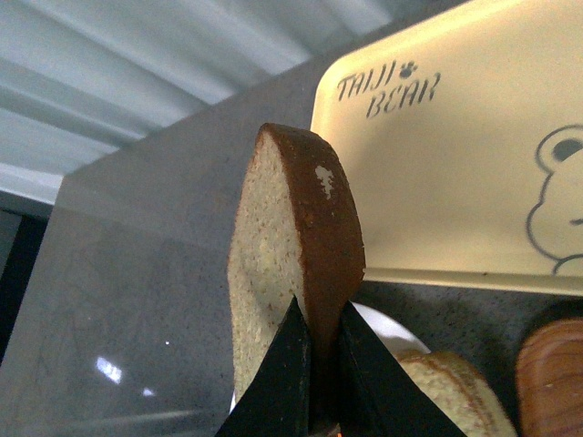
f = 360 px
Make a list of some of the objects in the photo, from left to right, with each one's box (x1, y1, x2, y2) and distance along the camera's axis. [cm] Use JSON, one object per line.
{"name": "white plate", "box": [230, 302, 430, 412], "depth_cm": 22.5}
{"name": "yellow tray", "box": [312, 0, 583, 295], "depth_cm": 26.3}

